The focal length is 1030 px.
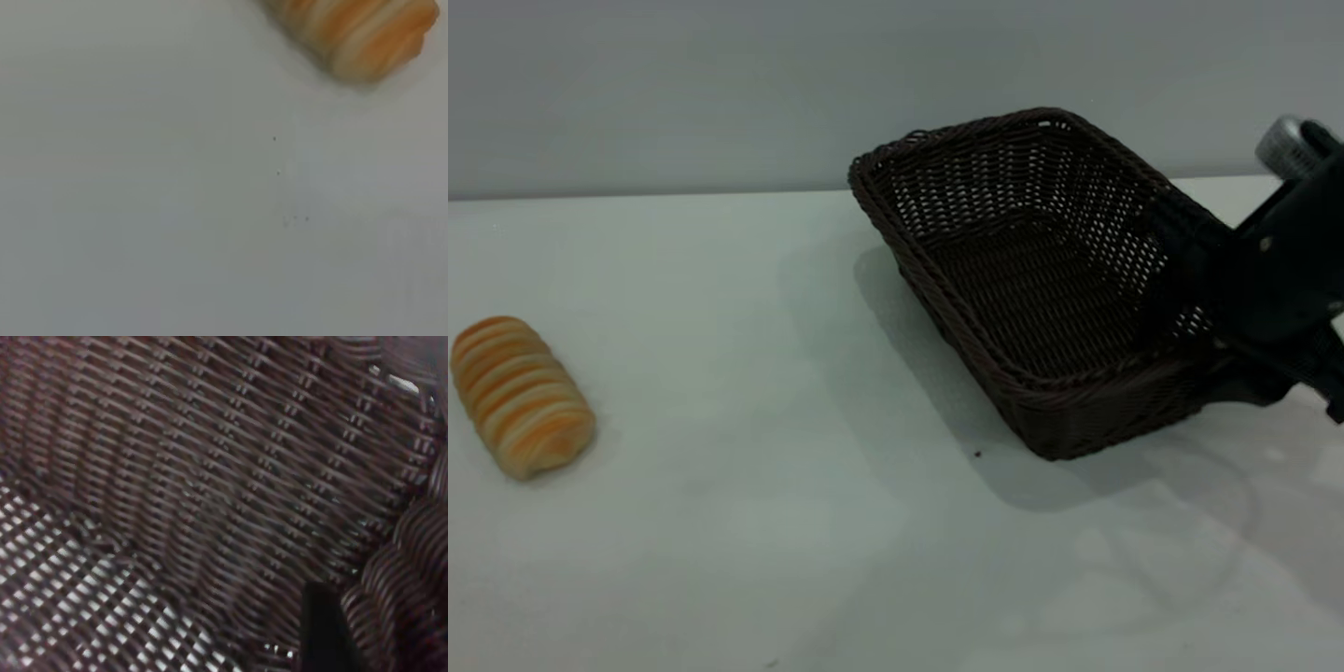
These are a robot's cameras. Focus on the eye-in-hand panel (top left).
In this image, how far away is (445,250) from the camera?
0.47m

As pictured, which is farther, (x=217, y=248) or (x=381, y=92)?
(x=381, y=92)

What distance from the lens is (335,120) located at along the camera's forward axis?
49.1cm

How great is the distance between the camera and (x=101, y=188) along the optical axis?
0.47m

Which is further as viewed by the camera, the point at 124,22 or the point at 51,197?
the point at 124,22

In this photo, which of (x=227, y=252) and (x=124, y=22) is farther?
(x=124, y=22)

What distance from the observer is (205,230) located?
18.30 inches

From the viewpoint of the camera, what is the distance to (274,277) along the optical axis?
46.0 centimetres

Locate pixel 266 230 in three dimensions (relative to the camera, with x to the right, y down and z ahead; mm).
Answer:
(19, 28, 468)

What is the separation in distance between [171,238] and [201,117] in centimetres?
6.2

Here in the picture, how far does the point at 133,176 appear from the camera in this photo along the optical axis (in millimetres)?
470

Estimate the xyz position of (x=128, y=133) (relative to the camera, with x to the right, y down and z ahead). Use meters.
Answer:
(-0.044, -0.016, 0.477)

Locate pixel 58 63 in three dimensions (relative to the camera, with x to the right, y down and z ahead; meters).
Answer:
(-0.078, -0.049, 0.486)

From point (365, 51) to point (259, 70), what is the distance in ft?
0.17

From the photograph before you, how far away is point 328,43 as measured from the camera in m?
0.48

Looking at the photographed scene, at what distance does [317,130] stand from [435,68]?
0.07 meters

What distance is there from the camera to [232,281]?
0.46 meters

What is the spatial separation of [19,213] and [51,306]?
45mm

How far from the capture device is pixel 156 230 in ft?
1.52

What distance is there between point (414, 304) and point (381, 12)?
131mm

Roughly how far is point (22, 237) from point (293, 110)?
0.14 meters
